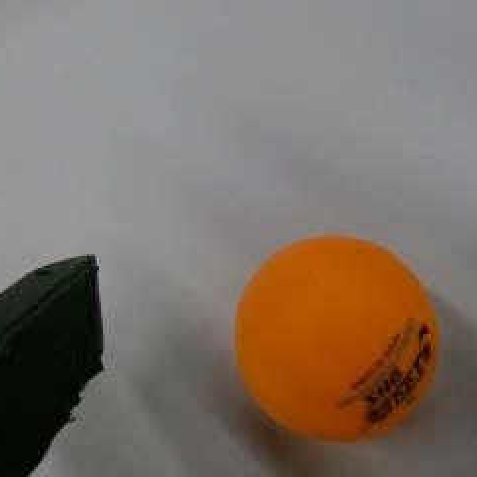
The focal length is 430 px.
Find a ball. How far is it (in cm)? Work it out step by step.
Position in the image: (336, 330)
Endpoints: (235, 338), (438, 338)
Size in pixels = 438 - 235 = 203 px
True size ≈ 3.8 cm
Depth = focal length · true size / size in pixels = 430 · 3.8 / 203 = 8.0 cm
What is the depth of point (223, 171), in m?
0.13
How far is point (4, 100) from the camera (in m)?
0.15
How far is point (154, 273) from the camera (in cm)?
11.7
